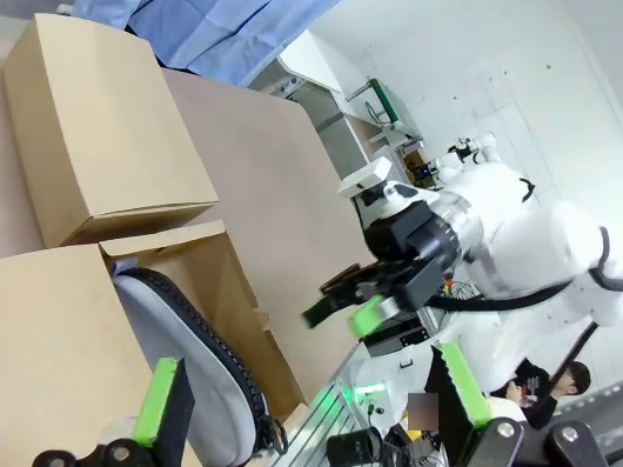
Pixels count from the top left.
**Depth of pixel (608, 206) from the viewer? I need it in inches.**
116.2 in.

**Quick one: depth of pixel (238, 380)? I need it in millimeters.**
349 mm.

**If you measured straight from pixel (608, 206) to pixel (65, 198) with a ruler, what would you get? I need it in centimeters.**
376.3 cm.

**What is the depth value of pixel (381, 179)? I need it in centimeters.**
44.2 cm.

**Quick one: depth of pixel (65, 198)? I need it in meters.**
0.326 m.

